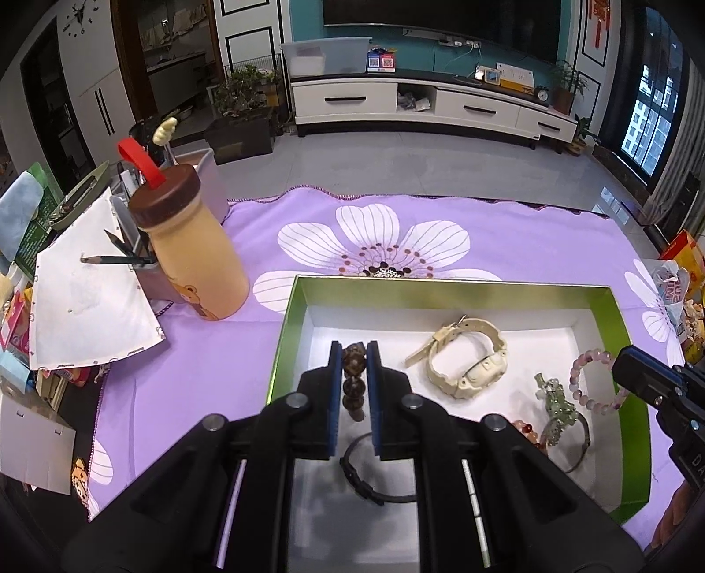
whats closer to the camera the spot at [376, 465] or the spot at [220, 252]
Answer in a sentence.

The spot at [376, 465] is the nearer one.

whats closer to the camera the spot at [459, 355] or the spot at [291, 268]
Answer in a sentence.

The spot at [459, 355] is the nearer one.

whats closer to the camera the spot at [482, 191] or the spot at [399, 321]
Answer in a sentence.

The spot at [399, 321] is the nearer one.

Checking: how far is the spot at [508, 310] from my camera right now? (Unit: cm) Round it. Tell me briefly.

Approximately 19cm.

